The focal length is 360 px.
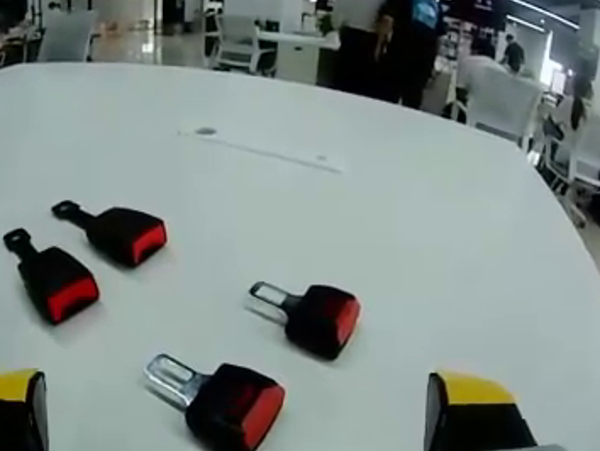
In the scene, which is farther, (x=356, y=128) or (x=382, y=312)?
(x=356, y=128)

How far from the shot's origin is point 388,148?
69.5cm

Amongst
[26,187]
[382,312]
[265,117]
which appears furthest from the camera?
[265,117]

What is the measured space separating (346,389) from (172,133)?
1.765 feet

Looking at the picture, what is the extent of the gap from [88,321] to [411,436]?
0.263 m

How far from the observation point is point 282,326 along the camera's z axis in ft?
0.932

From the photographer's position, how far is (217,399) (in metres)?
0.192

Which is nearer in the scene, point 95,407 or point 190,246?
point 95,407

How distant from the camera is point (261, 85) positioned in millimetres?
1044

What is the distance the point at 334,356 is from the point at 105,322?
18.3 cm

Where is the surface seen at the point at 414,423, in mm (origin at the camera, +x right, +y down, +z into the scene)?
(91, 141, 224)

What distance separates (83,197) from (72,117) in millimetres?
398

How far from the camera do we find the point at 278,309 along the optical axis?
0.977 ft

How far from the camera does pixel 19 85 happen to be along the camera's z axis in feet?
3.148

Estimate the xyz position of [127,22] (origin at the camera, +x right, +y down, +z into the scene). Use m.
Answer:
(-2.752, -3.518, 4.885)

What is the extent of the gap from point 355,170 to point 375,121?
345mm

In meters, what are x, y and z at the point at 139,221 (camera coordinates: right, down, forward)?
(-0.154, -0.004, 0.321)

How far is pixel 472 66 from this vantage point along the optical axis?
2.354m

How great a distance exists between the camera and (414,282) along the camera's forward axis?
35.9 centimetres

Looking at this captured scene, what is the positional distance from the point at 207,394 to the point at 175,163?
38.8 cm

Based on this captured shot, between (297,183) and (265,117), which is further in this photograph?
(265,117)

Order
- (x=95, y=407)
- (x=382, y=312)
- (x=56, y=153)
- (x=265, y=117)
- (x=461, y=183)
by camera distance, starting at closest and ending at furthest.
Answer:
(x=95, y=407) < (x=382, y=312) < (x=56, y=153) < (x=461, y=183) < (x=265, y=117)

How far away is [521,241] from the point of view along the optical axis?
0.479 meters
